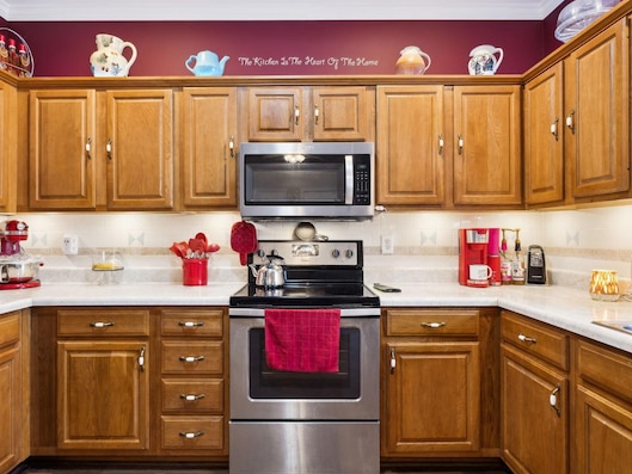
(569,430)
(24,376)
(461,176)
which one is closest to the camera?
(569,430)

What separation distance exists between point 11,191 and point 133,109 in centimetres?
82

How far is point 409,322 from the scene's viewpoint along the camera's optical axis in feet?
7.10

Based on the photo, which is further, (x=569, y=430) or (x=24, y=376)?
(x=24, y=376)

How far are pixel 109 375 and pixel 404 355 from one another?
1.45m

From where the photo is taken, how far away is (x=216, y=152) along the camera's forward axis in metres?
2.47

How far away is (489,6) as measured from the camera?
276 cm

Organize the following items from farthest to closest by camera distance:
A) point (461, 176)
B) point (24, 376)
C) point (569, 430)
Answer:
point (461, 176) > point (24, 376) > point (569, 430)

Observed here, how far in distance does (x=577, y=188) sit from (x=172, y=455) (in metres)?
2.28

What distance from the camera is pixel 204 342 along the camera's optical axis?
2155mm

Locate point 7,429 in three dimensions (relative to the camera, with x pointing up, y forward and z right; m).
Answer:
(-0.88, 1.99, -1.41)

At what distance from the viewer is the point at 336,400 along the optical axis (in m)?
2.13

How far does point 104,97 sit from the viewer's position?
8.07 ft

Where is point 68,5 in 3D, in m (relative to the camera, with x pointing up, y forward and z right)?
(1.44, 2.69, -1.54)

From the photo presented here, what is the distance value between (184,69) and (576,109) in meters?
2.19

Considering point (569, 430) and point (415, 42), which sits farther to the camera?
point (415, 42)

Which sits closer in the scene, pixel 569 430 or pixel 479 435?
pixel 569 430

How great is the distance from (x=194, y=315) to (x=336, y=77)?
150cm

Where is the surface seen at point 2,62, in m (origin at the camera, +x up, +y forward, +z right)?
(1.00, 2.47, -1.79)

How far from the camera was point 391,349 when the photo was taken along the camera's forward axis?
7.07ft

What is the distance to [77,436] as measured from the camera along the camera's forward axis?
2142 mm

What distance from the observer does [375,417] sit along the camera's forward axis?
2.13 meters

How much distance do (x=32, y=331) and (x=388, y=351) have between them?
1.76 meters
